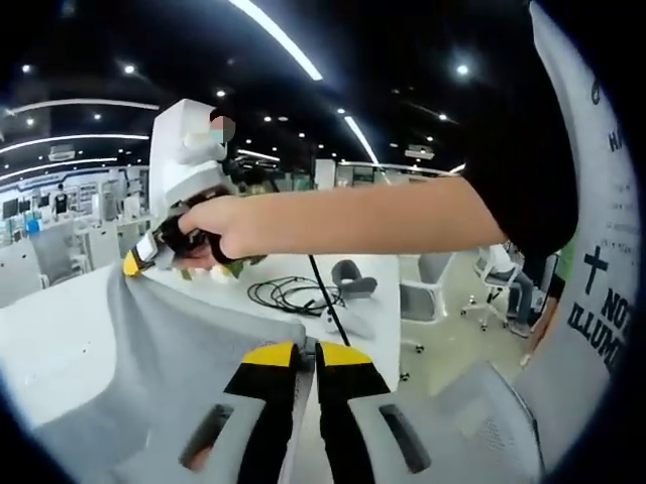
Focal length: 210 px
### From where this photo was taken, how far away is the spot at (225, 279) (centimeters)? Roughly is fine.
67cm

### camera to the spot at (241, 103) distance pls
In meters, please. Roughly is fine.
3.13m

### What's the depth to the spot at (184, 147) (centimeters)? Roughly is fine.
17cm

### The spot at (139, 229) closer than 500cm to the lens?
yes

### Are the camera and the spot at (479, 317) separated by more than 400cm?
no

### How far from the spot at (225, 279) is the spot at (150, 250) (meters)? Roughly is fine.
0.54m

